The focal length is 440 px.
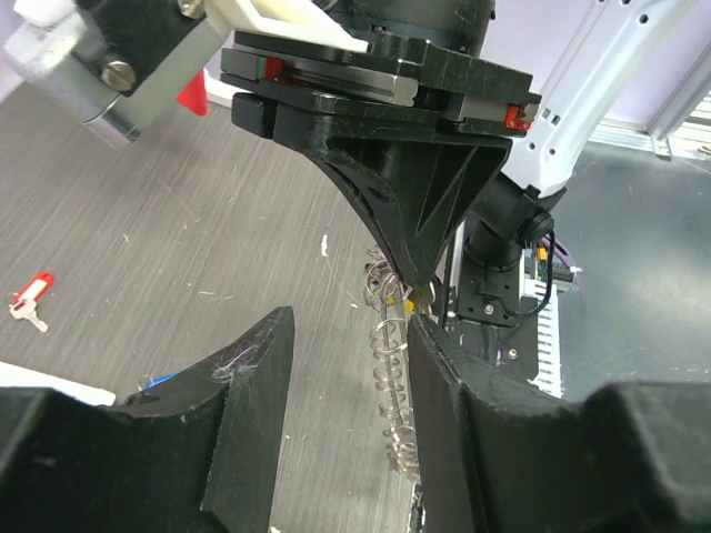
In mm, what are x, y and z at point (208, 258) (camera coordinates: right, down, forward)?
(-178, -12, 527)

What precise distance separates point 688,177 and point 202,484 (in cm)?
78.1

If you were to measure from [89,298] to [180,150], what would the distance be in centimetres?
24.8

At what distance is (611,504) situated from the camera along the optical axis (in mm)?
38

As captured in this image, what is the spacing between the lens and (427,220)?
17.9 centimetres

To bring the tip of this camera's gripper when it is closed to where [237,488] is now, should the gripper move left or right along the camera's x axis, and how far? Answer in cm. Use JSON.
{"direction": "left", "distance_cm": 2.0}

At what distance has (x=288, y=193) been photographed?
1.925ft

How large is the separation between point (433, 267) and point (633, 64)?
0.850 feet

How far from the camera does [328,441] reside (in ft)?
1.38

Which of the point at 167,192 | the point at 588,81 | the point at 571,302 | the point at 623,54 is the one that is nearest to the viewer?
the point at 623,54

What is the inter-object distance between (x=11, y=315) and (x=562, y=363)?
608 mm

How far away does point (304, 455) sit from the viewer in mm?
412

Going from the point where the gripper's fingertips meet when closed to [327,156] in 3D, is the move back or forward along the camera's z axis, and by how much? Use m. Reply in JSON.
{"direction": "back", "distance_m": 0.028}

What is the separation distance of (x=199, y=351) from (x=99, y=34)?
420 mm

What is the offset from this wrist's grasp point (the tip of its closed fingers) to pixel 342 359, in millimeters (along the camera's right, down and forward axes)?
(-11, 80, 316)

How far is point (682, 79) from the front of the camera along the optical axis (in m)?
0.61

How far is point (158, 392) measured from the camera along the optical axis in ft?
0.25

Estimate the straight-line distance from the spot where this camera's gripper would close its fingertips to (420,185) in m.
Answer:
0.06

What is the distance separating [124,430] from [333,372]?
1.383 ft

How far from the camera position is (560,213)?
586mm

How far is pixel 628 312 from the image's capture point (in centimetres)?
50.8

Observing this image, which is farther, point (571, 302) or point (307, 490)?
point (571, 302)

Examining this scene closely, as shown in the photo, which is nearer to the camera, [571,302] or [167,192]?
[571,302]

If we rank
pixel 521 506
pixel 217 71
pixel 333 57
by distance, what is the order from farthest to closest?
pixel 217 71, pixel 333 57, pixel 521 506

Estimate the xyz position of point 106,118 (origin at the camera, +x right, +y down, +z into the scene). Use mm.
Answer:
(-52, -32, 91)

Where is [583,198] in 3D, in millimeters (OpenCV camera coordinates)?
(318, -98, 603)
